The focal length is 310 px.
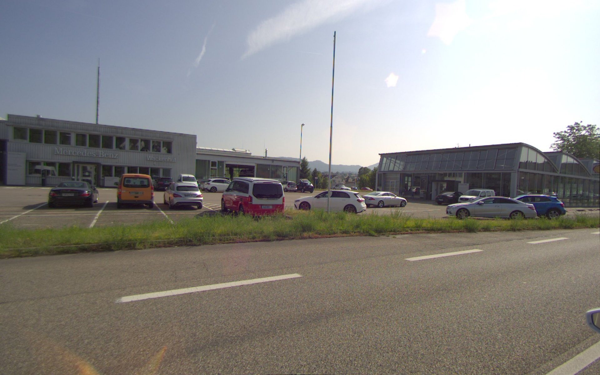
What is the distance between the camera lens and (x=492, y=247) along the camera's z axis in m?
8.94

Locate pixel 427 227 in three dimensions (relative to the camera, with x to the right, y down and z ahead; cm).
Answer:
(516, 149, 1266)

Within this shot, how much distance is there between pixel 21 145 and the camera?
98.9 feet

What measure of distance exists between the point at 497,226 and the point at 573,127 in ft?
272

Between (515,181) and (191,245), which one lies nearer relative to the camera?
(191,245)

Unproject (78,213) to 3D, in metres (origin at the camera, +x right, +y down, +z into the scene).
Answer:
(-9.82, 0.99, 13.52)

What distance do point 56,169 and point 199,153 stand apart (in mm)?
17338

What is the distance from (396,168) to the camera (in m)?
47.2

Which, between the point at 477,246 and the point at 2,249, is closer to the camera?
the point at 2,249

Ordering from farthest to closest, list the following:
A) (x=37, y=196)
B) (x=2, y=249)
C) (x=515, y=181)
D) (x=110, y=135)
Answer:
(x=110, y=135) → (x=515, y=181) → (x=37, y=196) → (x=2, y=249)

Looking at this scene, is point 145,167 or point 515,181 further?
point 145,167

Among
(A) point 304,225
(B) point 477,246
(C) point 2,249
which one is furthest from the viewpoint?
(A) point 304,225

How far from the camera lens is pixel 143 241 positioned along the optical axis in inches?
320

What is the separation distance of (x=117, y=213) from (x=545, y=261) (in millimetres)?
15605

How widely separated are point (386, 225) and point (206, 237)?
21.7 ft

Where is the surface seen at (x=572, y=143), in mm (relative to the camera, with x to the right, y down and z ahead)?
(61414, -9983, 69870)

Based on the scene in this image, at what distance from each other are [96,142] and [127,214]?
2975cm

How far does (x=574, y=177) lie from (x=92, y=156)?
59.8 metres

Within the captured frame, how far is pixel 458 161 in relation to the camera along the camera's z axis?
38485 mm

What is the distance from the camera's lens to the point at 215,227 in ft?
31.3

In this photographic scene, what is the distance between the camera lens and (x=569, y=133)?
247ft

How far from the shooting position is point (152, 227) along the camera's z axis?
27.4 feet

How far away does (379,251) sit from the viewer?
8.09 m
